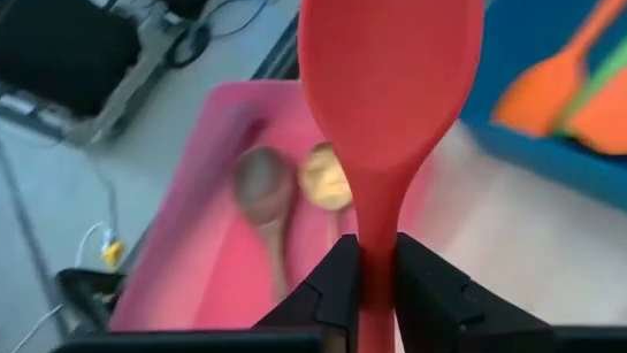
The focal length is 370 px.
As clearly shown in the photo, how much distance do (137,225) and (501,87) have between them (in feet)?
6.354

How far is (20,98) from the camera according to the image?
2.111 meters

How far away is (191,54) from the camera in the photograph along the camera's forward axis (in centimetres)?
216.3

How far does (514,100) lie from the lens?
240 mm

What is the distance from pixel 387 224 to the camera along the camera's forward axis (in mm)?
91

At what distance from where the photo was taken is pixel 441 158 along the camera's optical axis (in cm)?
26.5

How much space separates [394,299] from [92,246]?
2281mm

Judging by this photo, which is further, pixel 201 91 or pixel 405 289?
pixel 201 91

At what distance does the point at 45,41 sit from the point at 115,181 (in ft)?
2.445

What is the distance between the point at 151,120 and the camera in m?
2.136

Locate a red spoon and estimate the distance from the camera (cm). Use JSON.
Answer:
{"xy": [388, 75], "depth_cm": 8.6}

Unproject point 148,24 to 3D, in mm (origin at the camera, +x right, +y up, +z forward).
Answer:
(-922, 854, 2155)

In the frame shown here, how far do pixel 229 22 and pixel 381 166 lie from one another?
2.208 meters

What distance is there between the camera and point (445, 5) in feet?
0.267

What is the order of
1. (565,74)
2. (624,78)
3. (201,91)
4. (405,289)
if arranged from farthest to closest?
(201,91) > (565,74) > (624,78) > (405,289)

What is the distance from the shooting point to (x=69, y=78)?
78.71 inches

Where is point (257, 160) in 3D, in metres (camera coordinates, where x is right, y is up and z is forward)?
(-0.048, 0.014, 0.323)

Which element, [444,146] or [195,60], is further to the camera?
[195,60]
